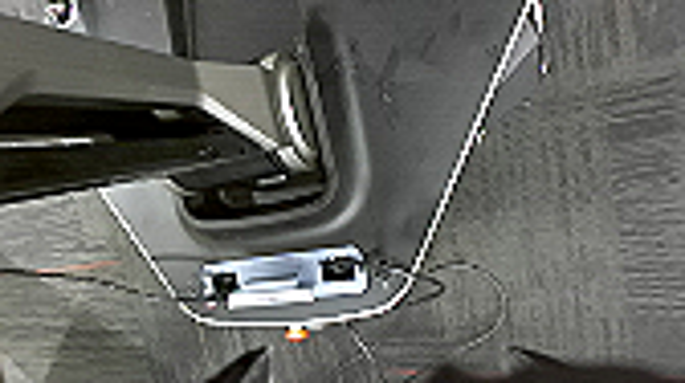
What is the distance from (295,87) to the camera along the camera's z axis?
36.3 cm

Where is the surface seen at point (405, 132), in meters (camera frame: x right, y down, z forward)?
(0.078, -0.067, 0.382)

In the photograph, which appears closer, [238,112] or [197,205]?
[238,112]

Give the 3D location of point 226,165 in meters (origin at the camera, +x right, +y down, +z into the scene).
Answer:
(-0.114, -0.032, 0.383)

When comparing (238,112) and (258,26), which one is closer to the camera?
(238,112)

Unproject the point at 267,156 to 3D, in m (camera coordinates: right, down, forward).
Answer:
(-0.068, -0.039, 0.370)

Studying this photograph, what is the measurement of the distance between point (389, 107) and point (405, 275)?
0.600 ft

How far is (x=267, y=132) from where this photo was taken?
34.9cm

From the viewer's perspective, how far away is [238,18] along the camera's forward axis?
472mm

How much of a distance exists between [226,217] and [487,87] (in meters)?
0.330

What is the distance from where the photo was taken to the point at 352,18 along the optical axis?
1.285ft

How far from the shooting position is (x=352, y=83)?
0.394 m

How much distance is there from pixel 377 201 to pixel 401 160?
0.172 feet

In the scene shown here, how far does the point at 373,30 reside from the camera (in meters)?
0.385

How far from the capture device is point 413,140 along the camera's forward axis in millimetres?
380

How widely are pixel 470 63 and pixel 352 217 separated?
203 millimetres

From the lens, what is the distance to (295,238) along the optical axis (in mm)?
428

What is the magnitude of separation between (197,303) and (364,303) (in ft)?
0.775

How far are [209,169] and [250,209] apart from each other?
8.7 cm

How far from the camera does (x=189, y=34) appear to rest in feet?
1.618
